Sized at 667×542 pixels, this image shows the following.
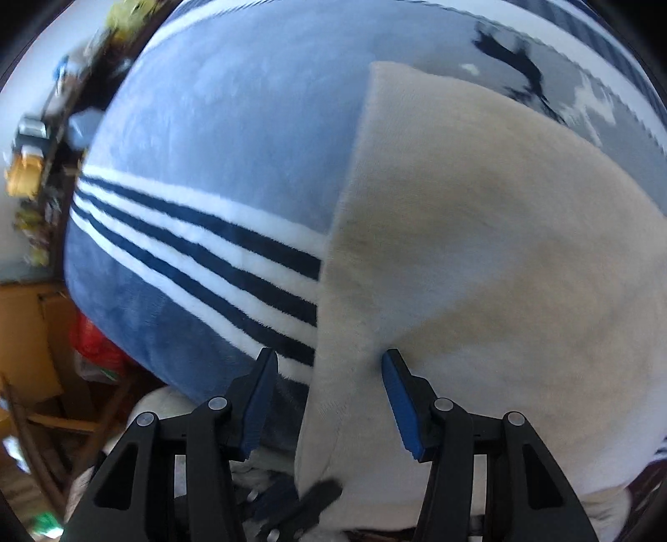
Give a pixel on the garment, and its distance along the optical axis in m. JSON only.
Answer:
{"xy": [479, 249], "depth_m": 0.112}

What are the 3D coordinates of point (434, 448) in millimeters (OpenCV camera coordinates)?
(32, 50, 63)

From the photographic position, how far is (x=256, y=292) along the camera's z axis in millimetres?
143

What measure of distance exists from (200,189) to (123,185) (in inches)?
5.28

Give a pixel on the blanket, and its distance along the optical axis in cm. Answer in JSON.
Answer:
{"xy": [217, 166], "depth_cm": 14.5}

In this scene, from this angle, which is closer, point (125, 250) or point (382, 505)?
point (382, 505)

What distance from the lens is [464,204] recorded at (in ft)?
0.36

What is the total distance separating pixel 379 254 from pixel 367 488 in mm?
155

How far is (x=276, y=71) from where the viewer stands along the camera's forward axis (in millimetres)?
129

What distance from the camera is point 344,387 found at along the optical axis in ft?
0.42

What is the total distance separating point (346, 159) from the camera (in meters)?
0.12

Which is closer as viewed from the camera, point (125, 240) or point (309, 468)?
point (309, 468)

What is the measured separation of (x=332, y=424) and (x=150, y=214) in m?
0.21

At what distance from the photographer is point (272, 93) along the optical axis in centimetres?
13.1

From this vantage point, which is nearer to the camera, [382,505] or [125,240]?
[382,505]

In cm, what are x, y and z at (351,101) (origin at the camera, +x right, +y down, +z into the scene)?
(1.2, -10.5, 11.8)

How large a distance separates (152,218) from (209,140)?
79 millimetres

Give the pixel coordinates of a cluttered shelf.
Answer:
(37, 138)

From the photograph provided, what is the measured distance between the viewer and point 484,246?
0.11 meters

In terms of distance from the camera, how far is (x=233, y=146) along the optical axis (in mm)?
141
